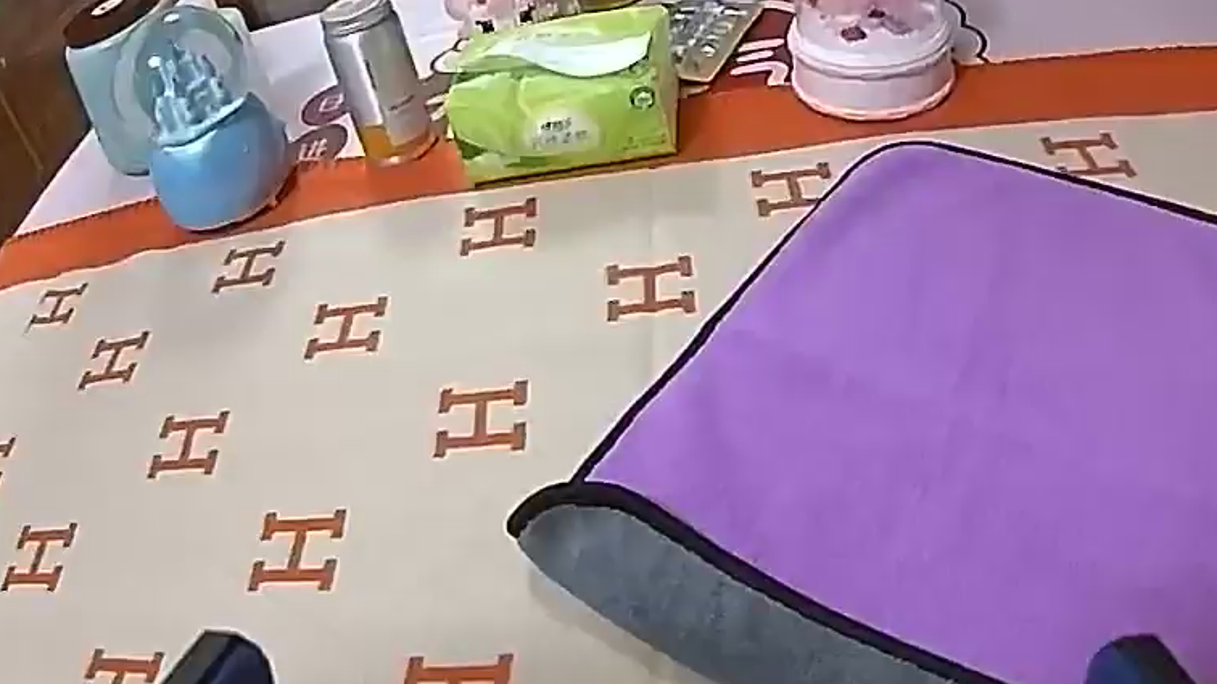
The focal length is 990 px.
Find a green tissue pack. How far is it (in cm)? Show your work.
Location: (562, 94)
Edge pixels: (445, 113), (675, 76)
Span in pixels = √((675 - 445)² + (113 - 76)²) = 233 px
Actual span ≈ 14.1 cm
Distance = focal length · actual span / span in pixels = 990 · 14.1 / 233 = 59.9 cm
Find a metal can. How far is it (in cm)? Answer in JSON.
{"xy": [366, 44], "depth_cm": 59.4}
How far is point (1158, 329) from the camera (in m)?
0.432
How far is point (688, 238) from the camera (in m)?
0.538
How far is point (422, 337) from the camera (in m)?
0.520
